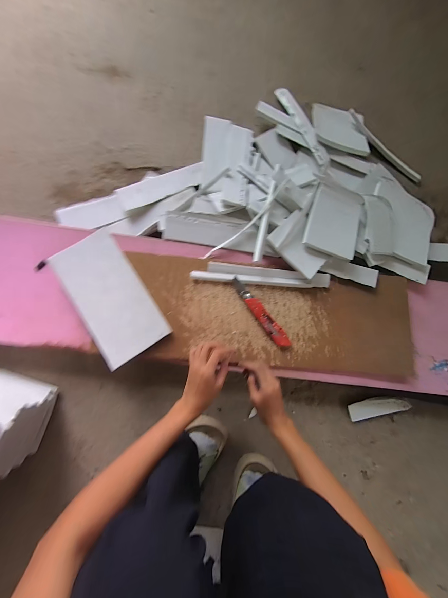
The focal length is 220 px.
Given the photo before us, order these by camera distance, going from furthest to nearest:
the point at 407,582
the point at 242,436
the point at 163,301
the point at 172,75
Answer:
the point at 172,75 > the point at 242,436 > the point at 163,301 > the point at 407,582

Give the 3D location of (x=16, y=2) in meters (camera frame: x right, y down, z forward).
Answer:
(-0.630, -0.900, 0.662)

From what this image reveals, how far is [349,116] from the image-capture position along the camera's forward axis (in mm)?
597

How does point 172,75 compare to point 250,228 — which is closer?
point 250,228

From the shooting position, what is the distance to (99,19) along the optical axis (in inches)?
25.95

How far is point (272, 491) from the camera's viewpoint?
412 millimetres

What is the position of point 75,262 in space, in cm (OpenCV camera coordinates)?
(-30.4, -7.5, 44.7)

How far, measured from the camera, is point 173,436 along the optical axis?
13.22 inches

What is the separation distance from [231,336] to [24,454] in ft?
1.593

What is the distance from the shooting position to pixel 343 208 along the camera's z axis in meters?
0.500

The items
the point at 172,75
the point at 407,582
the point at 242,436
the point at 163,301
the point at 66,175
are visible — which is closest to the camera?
the point at 407,582

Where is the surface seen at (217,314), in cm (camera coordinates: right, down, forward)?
(-1.4, 3.4, 48.4)

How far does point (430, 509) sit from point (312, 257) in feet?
2.173

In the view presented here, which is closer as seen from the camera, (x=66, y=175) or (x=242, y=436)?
(x=242, y=436)

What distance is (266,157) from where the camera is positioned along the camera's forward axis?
0.599 meters

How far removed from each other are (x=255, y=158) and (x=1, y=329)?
2.378ft

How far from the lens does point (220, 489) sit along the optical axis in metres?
0.507

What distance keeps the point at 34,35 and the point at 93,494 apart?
3.822ft

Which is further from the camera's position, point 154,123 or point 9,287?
point 154,123

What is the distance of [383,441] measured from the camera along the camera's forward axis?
53.8 cm

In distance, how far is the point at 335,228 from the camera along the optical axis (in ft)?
1.637

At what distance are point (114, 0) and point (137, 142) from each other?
0.491m

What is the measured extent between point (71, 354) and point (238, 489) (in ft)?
1.527
